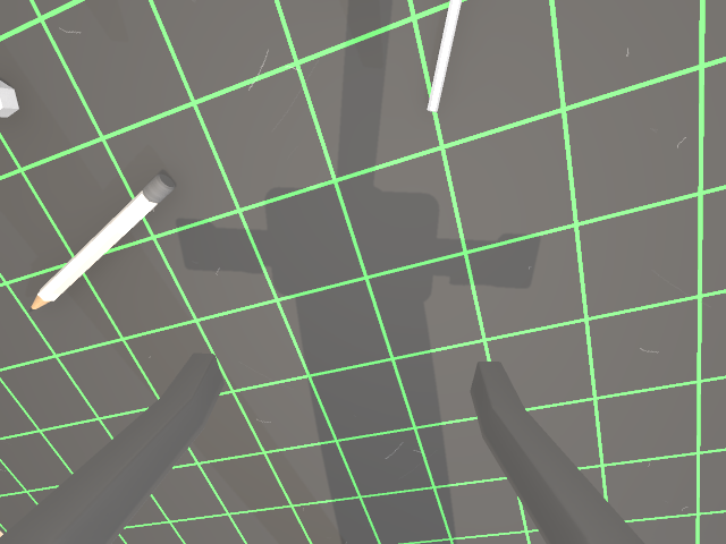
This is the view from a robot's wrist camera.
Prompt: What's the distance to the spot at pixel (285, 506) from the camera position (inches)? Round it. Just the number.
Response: 11

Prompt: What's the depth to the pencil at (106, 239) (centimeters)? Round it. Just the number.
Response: 20

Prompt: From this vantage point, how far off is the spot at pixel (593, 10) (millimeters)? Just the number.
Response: 148

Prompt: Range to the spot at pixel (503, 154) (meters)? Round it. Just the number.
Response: 0.17

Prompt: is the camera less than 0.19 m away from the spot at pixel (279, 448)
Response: no

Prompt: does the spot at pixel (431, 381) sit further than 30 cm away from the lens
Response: no

